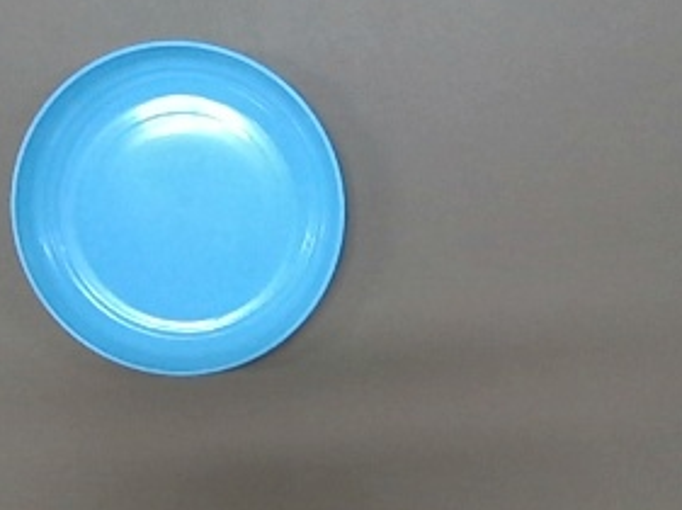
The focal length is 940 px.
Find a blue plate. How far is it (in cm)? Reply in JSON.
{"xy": [178, 185], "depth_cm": 57.2}
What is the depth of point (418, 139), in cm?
57.2
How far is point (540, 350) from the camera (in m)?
0.588
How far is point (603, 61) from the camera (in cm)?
56.4
